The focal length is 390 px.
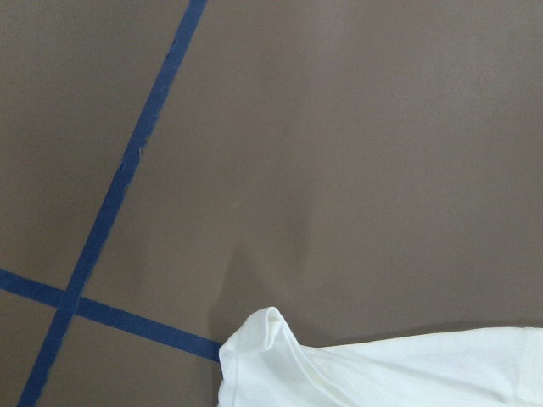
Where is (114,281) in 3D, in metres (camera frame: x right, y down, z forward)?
(-0.086, 0.042, 0.215)

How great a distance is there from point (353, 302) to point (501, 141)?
0.467ft

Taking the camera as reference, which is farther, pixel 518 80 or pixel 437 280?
pixel 518 80

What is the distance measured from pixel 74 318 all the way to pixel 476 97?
0.906 ft

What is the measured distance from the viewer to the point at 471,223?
0.24 metres

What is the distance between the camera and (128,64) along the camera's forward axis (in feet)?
0.77

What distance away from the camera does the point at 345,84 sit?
9.73 inches

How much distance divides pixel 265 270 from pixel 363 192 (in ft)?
0.25

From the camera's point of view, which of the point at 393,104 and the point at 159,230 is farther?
the point at 393,104

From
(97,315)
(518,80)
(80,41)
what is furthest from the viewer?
(518,80)

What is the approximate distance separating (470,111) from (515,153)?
39 millimetres

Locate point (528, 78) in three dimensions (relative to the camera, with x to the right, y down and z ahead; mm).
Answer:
(172, -86, 263)

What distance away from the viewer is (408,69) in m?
0.25

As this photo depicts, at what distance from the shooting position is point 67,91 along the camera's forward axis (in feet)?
0.74

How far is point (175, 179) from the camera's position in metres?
0.23

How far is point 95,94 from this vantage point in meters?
0.23

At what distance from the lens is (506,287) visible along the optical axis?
0.24m

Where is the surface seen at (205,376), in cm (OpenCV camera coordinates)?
(-3.6, 9.2, 21.3)

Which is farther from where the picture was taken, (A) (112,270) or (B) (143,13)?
(B) (143,13)

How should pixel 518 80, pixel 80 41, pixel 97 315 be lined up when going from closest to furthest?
1. pixel 97 315
2. pixel 80 41
3. pixel 518 80

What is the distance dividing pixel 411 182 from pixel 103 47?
0.20 metres

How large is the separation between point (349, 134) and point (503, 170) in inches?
4.02

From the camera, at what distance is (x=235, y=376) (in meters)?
0.21
